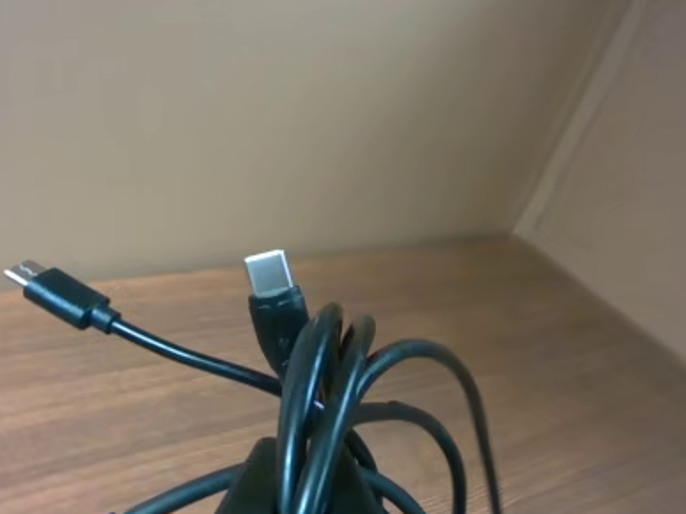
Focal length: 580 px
Roughly how far is the spot at pixel <621, 335> from the spot at pixel <256, 57> in the actual scene, in cm?

Around 62.5 centimetres.

Estimate depth: the spot at pixel <256, 57>. (in cm)

Around 58.5 centimetres.

Give the depth of the spot at pixel <109, 440> relative to the camera. (in cm)

Around 46.0 centimetres.

Can you tell how far the spot at pixel <548, 442> is from the camera, in cm?

Around 60.7 centimetres.

